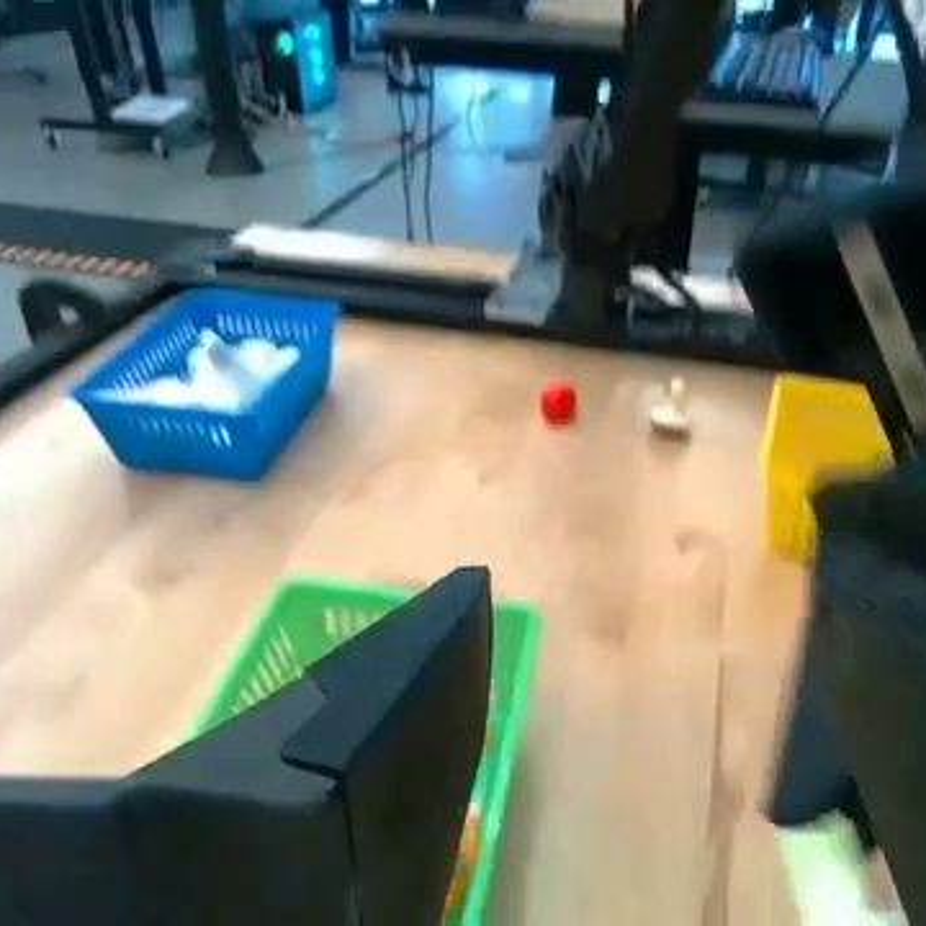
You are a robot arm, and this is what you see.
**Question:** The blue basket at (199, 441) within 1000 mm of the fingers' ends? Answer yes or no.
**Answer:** Yes

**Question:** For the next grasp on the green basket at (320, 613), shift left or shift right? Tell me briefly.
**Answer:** From what I can see, left.

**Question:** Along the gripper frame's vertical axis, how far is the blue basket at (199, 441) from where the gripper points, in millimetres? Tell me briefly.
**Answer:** Move the gripper 93 mm down.

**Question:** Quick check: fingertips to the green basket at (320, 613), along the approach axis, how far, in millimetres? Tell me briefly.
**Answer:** Still 217 mm.

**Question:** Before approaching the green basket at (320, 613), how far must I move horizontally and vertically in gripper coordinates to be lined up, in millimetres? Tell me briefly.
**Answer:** Go 120 mm left and 123 mm down.

